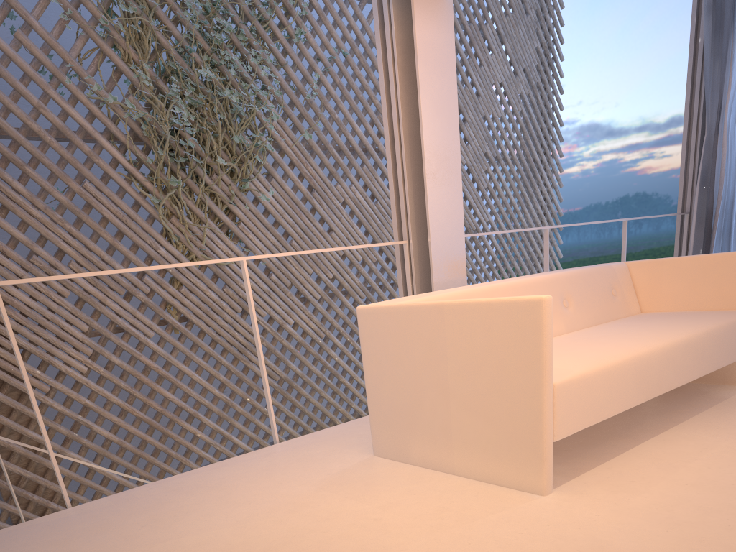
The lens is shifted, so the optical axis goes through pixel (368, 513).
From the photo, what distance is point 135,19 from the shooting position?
98.3 inches

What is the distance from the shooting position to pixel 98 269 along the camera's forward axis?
2564 millimetres

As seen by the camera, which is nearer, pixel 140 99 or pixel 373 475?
pixel 373 475

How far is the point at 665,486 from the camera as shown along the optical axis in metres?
1.06

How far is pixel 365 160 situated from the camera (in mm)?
3494

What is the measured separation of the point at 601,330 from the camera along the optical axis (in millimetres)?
1442

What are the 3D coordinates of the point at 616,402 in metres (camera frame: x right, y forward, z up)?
(0.49, 1.17, 0.22)

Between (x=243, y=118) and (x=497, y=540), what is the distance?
2858 mm

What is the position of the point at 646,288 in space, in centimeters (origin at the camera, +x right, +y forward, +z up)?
(82, 175, 67)

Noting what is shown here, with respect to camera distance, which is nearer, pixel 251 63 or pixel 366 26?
pixel 251 63

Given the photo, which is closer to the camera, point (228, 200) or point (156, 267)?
point (156, 267)

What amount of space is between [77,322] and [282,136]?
1.50 meters

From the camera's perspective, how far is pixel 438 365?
1.18 metres

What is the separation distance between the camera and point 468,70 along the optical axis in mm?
3988

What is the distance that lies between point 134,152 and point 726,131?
2621mm

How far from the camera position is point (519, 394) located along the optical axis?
105cm

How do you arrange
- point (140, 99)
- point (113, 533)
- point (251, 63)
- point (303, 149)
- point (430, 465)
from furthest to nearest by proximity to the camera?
1. point (303, 149)
2. point (251, 63)
3. point (140, 99)
4. point (430, 465)
5. point (113, 533)

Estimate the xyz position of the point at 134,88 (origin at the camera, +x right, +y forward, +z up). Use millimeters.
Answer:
(-1017, 2580, 1854)

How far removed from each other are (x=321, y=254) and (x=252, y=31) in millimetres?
1036

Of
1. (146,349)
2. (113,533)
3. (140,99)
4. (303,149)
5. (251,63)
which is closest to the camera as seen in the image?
(113,533)

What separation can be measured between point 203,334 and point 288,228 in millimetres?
772

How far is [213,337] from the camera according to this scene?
301 centimetres

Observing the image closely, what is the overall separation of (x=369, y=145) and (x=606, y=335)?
9.21 ft
